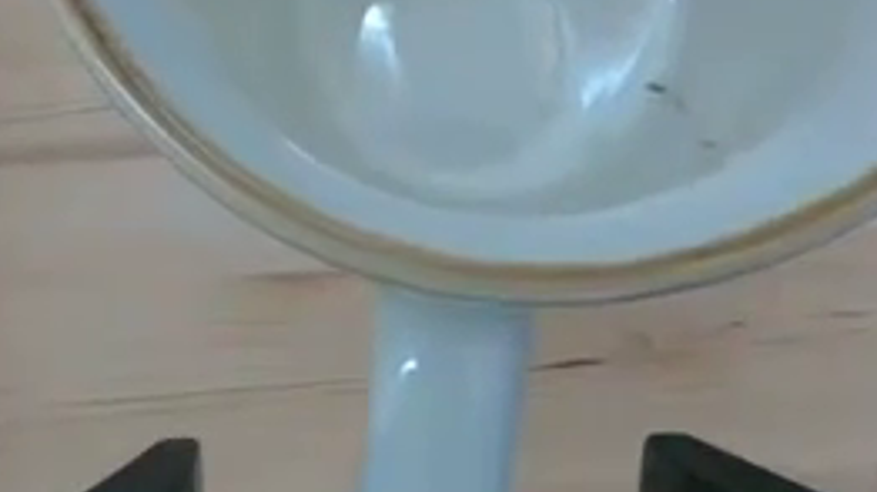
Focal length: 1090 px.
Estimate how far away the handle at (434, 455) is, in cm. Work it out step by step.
Physical size ≈ 1.4 cm
Edge pixels: (366, 447), (509, 464)
Size in pixels = √((509 - 366)² + (464 - 447)²) = 144 px
Distance from the camera = focal length × physical size / size in pixels = 1090 × 1.4 / 144 = 10.6 cm
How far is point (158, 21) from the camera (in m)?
0.096
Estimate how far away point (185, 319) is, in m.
0.210
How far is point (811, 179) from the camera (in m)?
0.087
